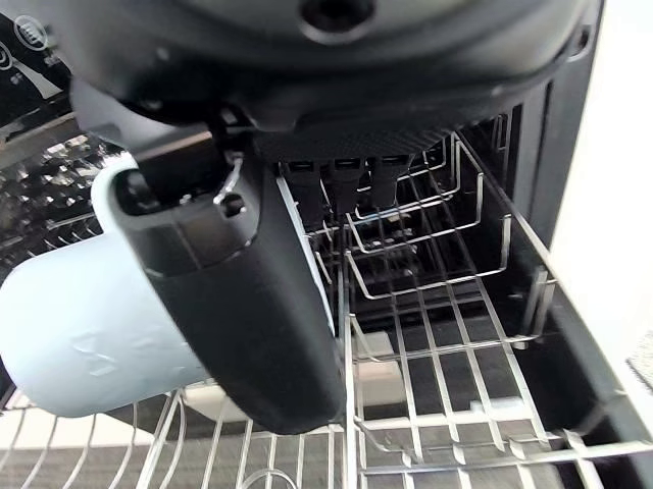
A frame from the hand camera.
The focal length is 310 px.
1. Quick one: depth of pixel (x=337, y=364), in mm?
89 mm.
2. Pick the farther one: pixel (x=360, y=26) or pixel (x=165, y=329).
Pixel (x=165, y=329) is the more distant one.
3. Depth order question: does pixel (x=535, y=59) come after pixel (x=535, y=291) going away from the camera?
No.
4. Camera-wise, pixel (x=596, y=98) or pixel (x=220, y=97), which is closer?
Looks like pixel (x=220, y=97).
